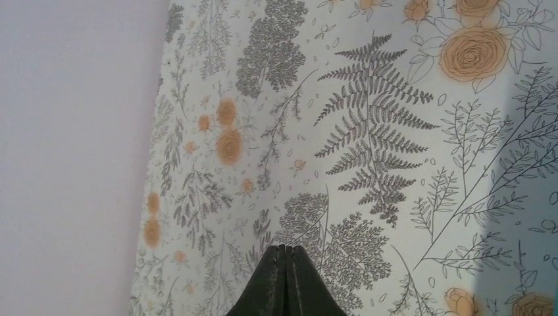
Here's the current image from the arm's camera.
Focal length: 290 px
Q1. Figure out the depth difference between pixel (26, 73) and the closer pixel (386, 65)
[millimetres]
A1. 62

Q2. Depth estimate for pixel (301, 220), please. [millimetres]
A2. 265

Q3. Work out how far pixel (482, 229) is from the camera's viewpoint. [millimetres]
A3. 189

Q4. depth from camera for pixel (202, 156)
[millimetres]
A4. 350

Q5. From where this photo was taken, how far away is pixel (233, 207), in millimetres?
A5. 313

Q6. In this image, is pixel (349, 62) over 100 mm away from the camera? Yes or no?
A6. yes

